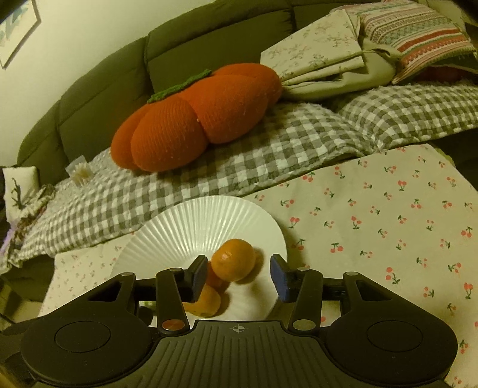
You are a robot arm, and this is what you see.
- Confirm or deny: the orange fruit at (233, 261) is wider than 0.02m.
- yes
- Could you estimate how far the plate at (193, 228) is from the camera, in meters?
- about 0.282m
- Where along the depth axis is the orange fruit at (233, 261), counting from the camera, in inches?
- about 7.6in
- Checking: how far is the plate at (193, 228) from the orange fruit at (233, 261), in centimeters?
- about 10.7cm
